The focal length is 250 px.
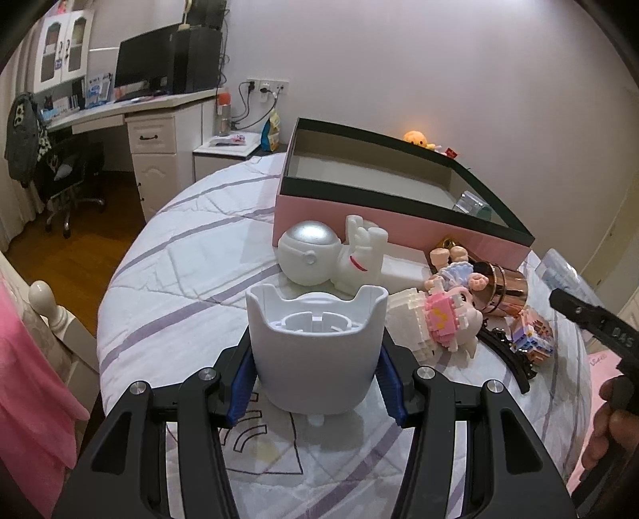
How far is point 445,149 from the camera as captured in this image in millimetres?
1239

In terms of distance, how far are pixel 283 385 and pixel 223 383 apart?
25 millimetres

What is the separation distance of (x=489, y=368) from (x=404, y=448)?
0.096 metres

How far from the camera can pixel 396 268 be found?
170 mm

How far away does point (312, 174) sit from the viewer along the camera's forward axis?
0.296 meters

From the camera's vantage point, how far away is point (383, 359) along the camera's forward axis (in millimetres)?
86

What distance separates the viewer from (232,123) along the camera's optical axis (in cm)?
125.9

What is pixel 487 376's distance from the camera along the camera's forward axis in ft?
0.428

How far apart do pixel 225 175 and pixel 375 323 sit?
10.10 inches

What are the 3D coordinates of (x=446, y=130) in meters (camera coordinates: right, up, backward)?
(0.793, 0.791, -1.159)

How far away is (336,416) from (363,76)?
4.764ft

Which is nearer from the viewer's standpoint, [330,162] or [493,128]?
[330,162]

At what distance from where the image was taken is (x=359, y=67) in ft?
3.272

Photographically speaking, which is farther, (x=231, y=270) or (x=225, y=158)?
(x=225, y=158)

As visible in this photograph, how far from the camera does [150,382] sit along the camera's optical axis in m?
0.095

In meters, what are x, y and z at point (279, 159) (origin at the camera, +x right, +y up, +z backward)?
(-0.049, 0.150, -0.332)

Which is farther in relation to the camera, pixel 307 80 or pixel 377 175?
pixel 307 80

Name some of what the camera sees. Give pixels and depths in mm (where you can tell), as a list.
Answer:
- block pig [443, 319]: 115 mm
- white cup-shaped holder [316, 355]: 77 mm
- small doll [455, 272]: 158 mm
- coloured block toy [533, 333]
- rose-gold cylinder [503, 292]: 153 mm
- black hair clip [511, 355]: 139 mm
